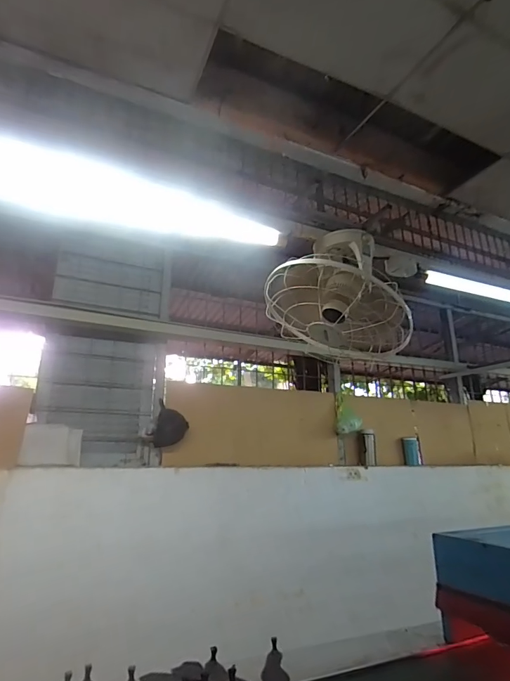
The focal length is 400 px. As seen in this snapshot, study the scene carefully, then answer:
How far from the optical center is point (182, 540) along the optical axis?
2.021 meters

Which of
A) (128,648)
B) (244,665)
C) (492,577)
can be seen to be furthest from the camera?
(128,648)

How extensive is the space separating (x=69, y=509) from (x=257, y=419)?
104.5 centimetres

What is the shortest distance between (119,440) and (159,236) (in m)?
1.153

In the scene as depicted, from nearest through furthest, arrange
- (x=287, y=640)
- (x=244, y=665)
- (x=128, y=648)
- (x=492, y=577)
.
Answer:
(x=244, y=665) < (x=492, y=577) < (x=128, y=648) < (x=287, y=640)

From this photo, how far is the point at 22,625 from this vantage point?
157.5cm

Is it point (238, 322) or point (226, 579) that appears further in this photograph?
point (238, 322)

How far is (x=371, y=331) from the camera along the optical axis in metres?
1.141

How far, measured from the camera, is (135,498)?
191.9 centimetres

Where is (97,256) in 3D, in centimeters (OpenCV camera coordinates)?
(-86.8, -46.4, 218.3)

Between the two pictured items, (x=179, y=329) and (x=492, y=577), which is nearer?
(x=492, y=577)

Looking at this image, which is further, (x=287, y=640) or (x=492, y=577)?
(x=287, y=640)

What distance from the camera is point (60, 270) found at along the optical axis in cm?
212.3

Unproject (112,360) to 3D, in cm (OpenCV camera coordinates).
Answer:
(-76.0, 10.8, 211.3)

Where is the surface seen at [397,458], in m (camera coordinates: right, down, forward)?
(0.968, 0.798, 2.681)

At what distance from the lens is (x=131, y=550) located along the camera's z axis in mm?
1889

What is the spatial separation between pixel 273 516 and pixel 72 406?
122.3cm

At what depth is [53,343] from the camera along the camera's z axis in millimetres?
2070

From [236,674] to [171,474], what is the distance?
0.995 meters

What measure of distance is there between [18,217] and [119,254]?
51.1cm

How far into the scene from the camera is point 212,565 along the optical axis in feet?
6.676

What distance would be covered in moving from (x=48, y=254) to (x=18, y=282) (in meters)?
0.208

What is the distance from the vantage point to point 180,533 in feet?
6.611
